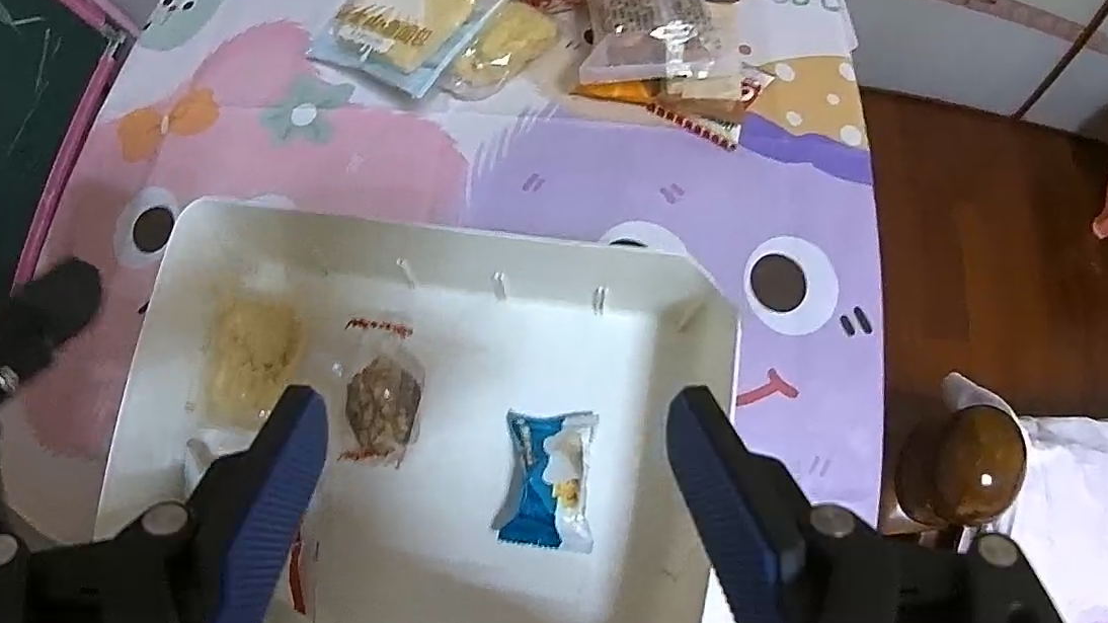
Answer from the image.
Question: Suppose the wooden bedpost knob slid a tiny bit right within the picture. Would its on-screen distance from the yellow cake packet at x=252, y=346 grow?
Answer: yes

Question: Wedging a spacer between the brown biscuit packet at x=381, y=397 and the wooden bedpost knob, should it be placed just right or left of the brown biscuit packet at x=381, y=397 in the image?
Answer: right

Question: Which side of the brown biscuit packet at x=381, y=397 would you tap to send it away from the middle of the picture, left or right?
Answer: right

Question: If the image were rotated a full 360 degrees, which side would the yellow cake packet at x=252, y=346 be on, left or right?
Answer: left

